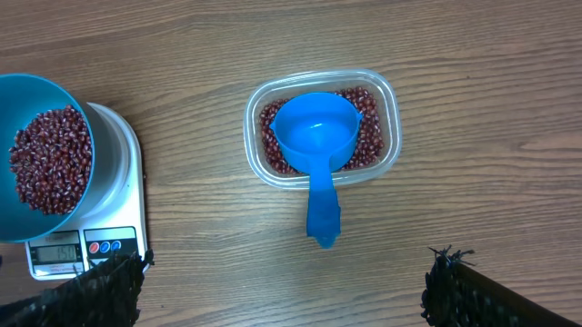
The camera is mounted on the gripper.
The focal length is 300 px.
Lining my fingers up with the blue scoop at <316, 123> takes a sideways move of 2.9 cm to the right.
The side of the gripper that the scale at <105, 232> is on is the left.
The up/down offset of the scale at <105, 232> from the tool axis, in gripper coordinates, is 16.1 cm down.
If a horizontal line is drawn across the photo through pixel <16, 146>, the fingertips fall below it.
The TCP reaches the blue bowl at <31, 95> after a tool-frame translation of 28.9 cm to the left, 0.3 cm up and 25.4 cm forward.
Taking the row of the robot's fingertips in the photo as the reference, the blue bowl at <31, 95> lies above it.
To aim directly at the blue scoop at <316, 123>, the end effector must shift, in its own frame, down.
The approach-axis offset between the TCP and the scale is 22.3 cm.
